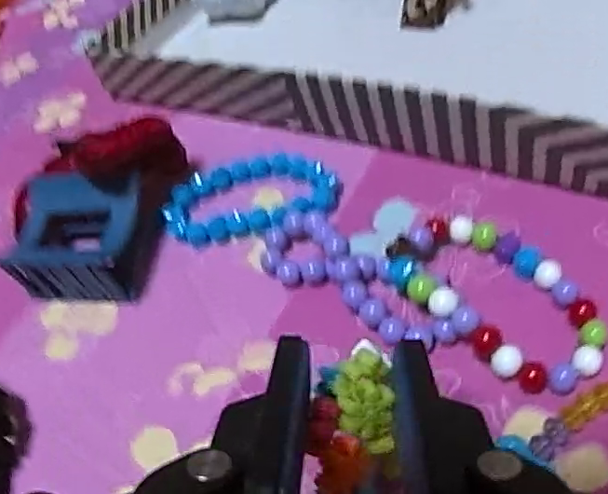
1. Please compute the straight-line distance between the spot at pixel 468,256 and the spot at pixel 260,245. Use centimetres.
8.1 centimetres
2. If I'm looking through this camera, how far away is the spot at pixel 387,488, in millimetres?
154 millimetres
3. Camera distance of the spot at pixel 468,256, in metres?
0.196 metres
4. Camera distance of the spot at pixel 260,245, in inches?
8.8 inches
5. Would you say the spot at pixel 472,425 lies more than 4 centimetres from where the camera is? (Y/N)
Y
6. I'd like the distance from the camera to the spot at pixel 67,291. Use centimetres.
22.7 centimetres
